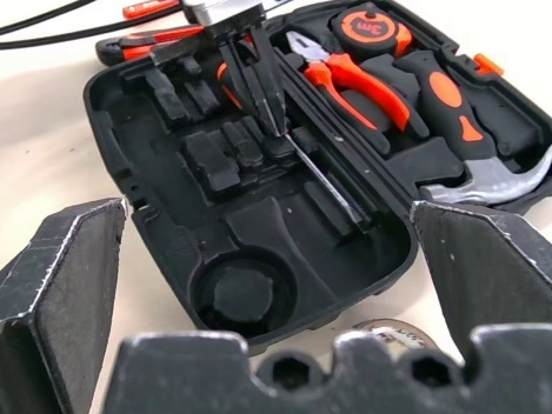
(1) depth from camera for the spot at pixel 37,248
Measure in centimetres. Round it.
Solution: approx. 7 cm
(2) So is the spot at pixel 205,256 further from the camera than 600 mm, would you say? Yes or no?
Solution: no
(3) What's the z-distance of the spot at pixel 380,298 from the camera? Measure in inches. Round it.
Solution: approx. 11 in
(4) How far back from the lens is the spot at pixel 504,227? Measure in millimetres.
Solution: approx. 77 mm
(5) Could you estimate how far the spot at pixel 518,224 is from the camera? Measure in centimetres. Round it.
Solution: approx. 8 cm
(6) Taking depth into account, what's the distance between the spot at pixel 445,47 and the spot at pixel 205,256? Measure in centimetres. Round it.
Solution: approx. 27 cm
